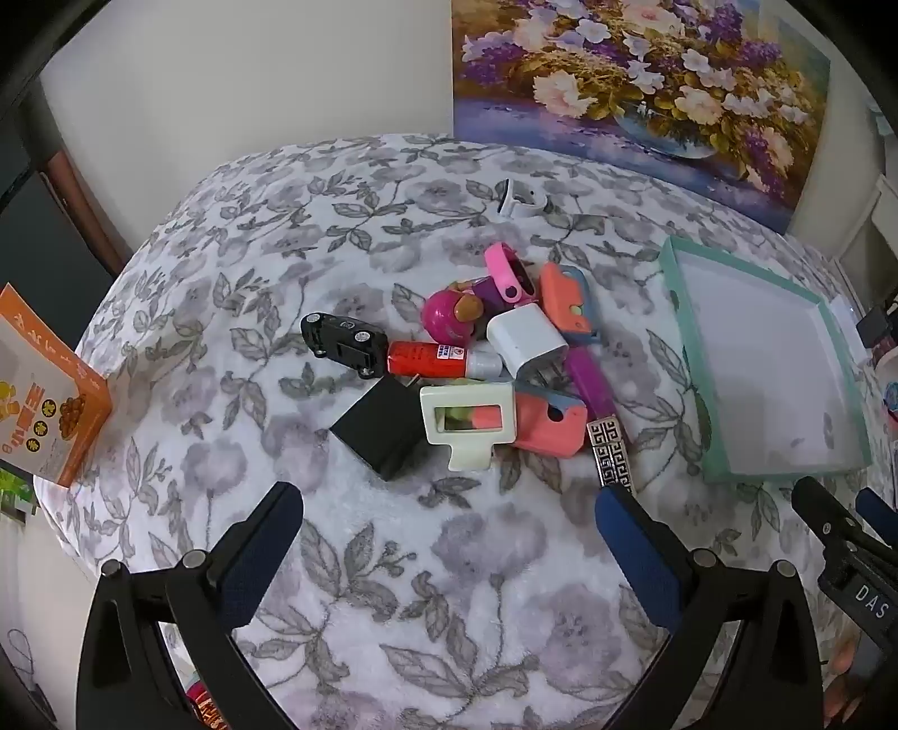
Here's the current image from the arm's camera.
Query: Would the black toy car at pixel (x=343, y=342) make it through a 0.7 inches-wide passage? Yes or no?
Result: No
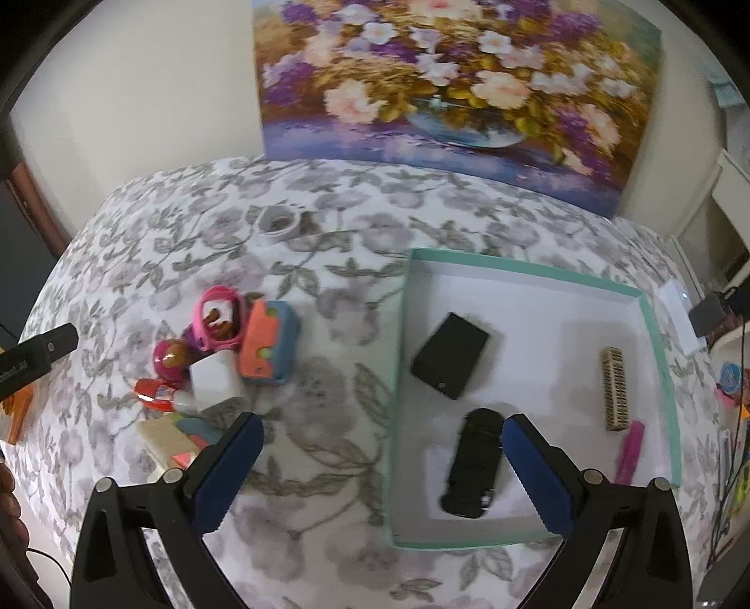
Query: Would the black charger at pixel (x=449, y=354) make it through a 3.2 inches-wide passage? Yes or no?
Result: Yes
